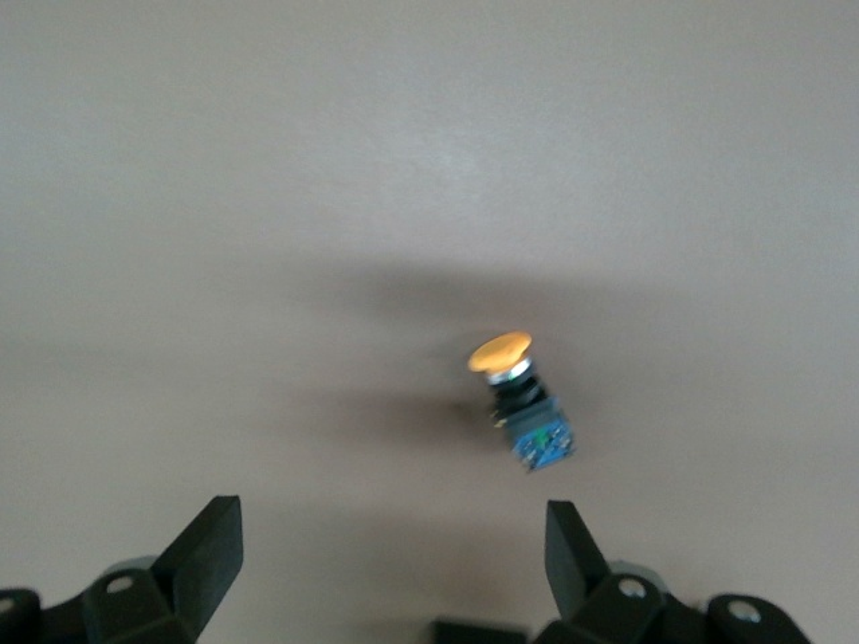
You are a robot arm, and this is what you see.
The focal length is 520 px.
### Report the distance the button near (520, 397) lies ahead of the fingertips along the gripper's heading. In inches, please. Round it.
Something like 6in.

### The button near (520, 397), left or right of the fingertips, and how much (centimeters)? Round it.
Roughly 6cm to the right for the button near (520, 397).

